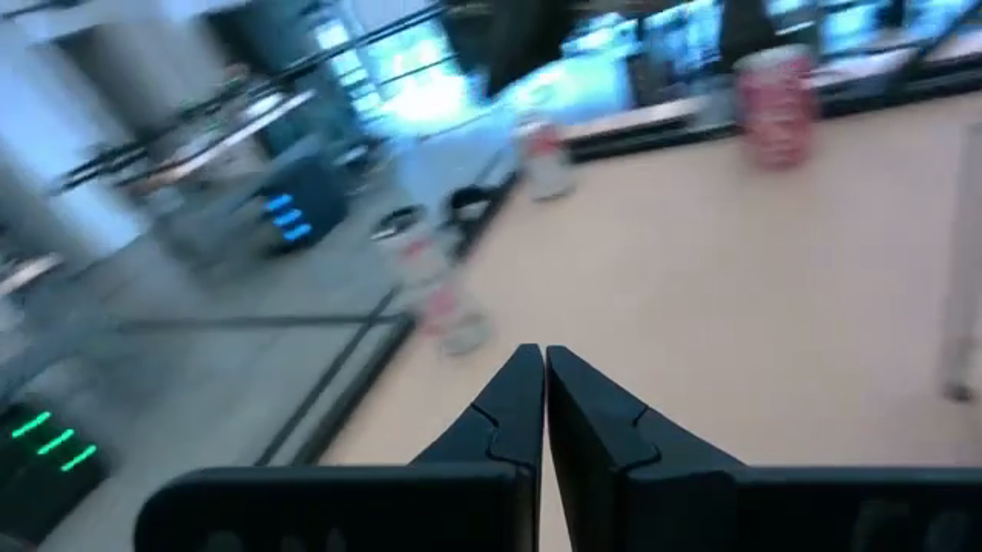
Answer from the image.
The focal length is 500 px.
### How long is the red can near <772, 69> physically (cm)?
13.5 cm

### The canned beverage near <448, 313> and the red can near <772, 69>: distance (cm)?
45.2 cm

